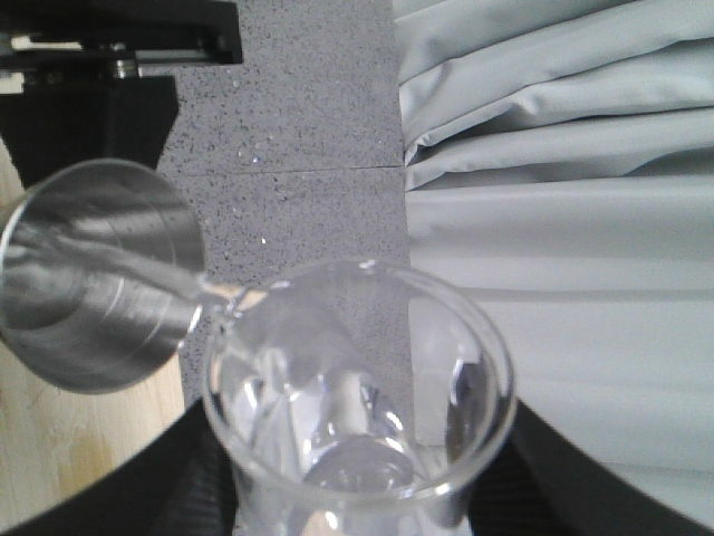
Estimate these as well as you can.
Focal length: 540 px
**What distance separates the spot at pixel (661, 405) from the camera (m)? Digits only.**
0.489

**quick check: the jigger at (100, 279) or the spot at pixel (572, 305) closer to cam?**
jigger at (100, 279)

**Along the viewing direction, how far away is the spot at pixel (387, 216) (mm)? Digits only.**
552

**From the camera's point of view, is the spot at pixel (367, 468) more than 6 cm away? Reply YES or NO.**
YES

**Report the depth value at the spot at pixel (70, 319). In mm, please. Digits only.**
122

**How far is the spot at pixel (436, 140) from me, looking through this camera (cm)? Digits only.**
55.0

